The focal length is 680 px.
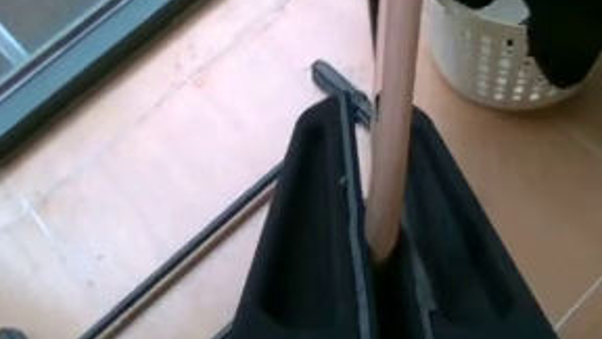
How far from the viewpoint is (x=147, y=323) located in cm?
119.2

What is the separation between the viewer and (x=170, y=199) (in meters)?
1.281

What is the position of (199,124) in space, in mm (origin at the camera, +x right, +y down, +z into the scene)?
(-199, -90, 1338)

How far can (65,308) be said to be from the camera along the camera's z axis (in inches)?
48.25

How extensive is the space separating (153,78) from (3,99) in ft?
0.988

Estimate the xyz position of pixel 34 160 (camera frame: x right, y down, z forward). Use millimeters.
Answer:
(-532, -20, 1365)

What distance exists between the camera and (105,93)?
1402mm

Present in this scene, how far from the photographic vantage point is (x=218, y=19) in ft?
4.717

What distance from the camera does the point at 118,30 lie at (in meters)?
1.400

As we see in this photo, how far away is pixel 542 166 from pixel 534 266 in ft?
0.610

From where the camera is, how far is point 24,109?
1353mm

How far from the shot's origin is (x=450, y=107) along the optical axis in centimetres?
127.3

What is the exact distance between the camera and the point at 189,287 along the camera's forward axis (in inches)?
47.55

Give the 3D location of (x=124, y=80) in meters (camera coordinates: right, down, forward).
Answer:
(-0.365, -0.185, 1.407)

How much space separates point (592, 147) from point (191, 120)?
75.1 centimetres
